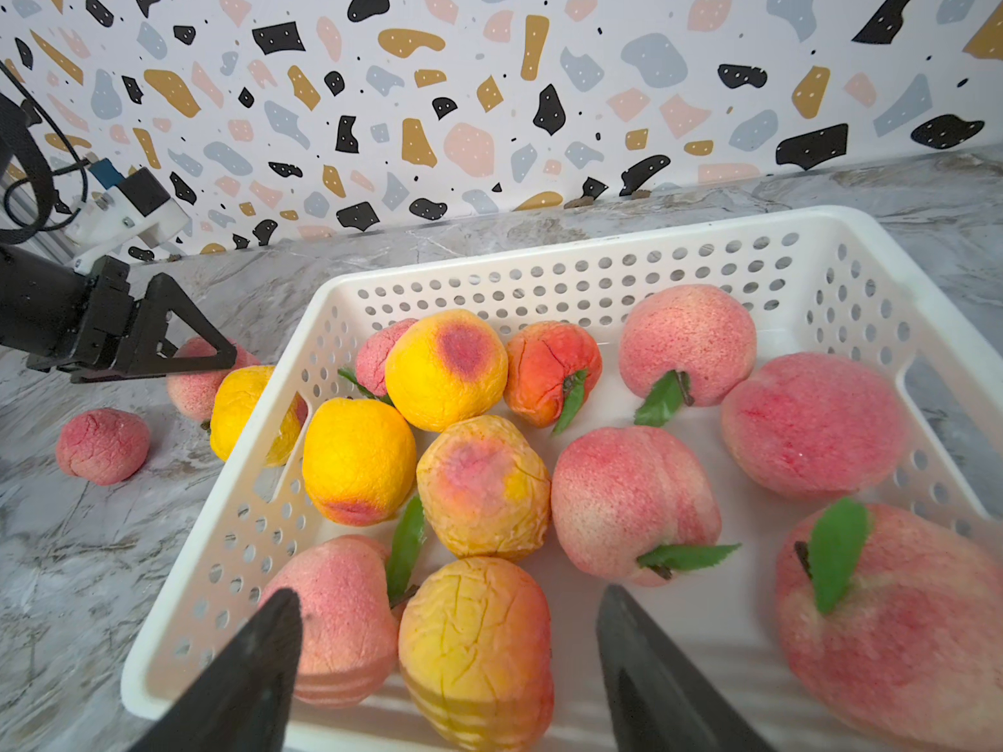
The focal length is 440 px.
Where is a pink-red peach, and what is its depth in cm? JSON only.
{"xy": [633, 500], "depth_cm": 17.9}
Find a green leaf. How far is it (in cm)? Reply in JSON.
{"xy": [843, 527], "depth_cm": 14.3}
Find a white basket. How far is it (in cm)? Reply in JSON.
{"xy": [830, 288], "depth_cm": 25.0}
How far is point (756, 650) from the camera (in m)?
0.19
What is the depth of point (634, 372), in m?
0.26
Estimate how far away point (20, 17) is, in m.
0.49
